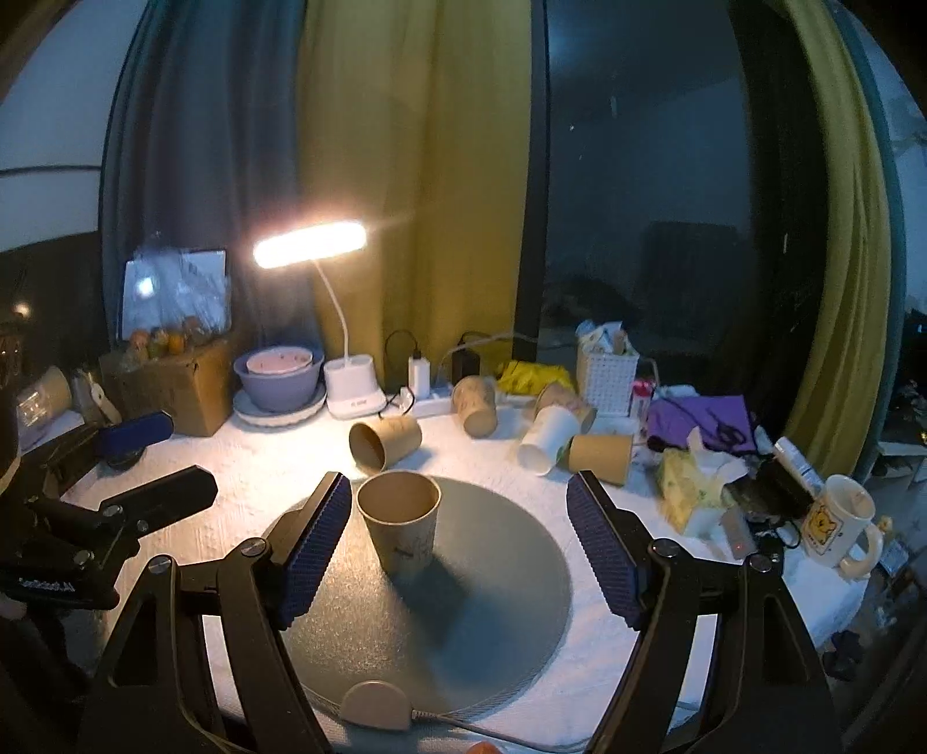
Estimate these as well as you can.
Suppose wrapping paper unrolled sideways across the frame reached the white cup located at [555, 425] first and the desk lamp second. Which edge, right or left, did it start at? Right
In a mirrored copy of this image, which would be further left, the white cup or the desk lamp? The white cup
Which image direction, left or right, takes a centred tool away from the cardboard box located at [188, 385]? Right
